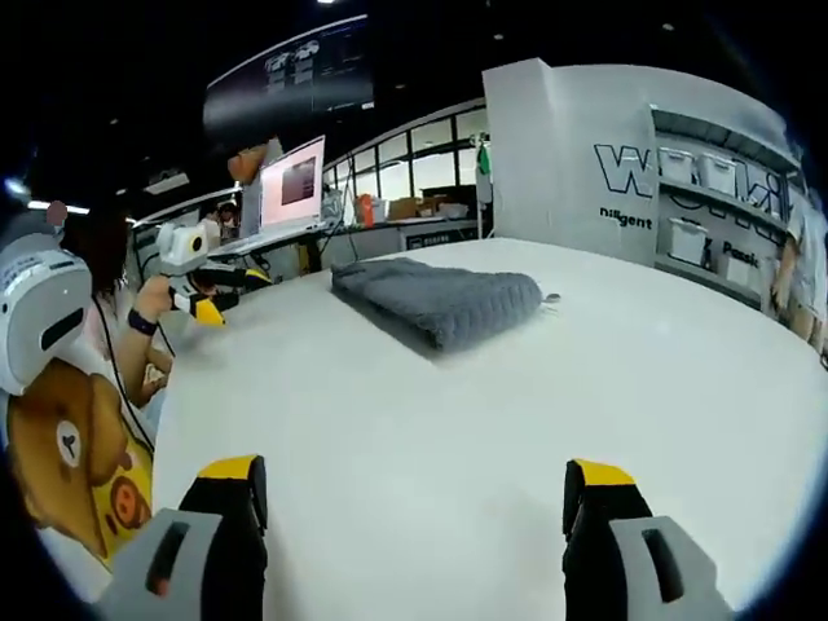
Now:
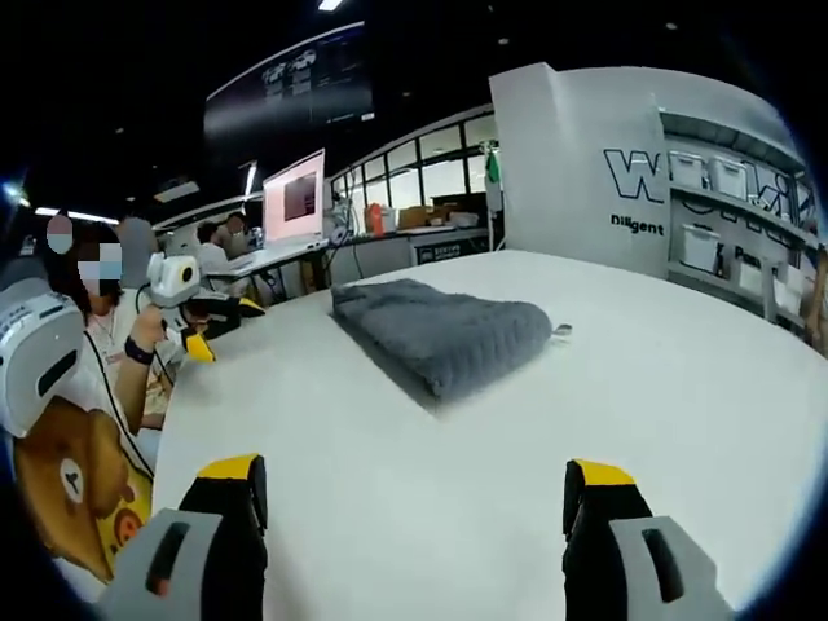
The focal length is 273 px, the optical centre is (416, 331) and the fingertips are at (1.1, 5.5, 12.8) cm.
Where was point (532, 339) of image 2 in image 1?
[525, 304]
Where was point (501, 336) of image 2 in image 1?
[497, 299]
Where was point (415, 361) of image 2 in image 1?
[419, 316]
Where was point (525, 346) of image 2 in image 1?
[519, 309]
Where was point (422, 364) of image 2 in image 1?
[425, 318]
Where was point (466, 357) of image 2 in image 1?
[467, 313]
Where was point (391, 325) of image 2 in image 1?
[393, 291]
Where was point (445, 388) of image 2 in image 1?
[447, 339]
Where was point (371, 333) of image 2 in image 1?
[374, 299]
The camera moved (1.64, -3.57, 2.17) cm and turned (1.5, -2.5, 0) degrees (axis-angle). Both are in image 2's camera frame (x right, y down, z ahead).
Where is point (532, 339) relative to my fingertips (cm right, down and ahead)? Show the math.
Match in image 1: (525, 304)
Lens distortion: too large to triangulate
Estimated depth ≈ 27.7 cm
Right of the camera ≈ 12.5 cm
Down from the camera ≈ 0.8 cm
Offset = (right, down, depth) - fingertips = (12.5, 0.8, 27.7) - (1.1, 5.5, 12.8) = (11.4, -4.7, 14.9) cm
Between the fingers? no
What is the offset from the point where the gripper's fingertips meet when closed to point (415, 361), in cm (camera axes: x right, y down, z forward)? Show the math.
Match in image 1: (419, 316)
Lens distortion: small
With the camera's turn undone = (419, 316) rotated by (-1.5, 2.5, 0) degrees = (431, 323)
Shift in y = 323 - 361 = -38 px
Pixels from centre = 323 - 331 = -8 px
Depth = (focal length * move down - pixels from centre * move ahead) / shift = (273 * (-3.57) - (-8) * 2.17) / (-38) = (-974.61 - (-17.36)) / (-38) = -957.25 / (-38) = 25.2 cm
Right of the camera = (x - centre x) * depth / focal length = (415 - 416) * 25.2 / 273 = -0.1 cm
Down from the camera = (y - centre y) * depth / focal length = (361 - 331) * 25.2 / 273 = 2.8 cm
Offset = (right, down, depth) - fingertips = (-0.1, 2.8, 25.2) - (1.1, 5.5, 12.8) = (-1.2, -2.7, 12.4) cm
Between the fingers? no
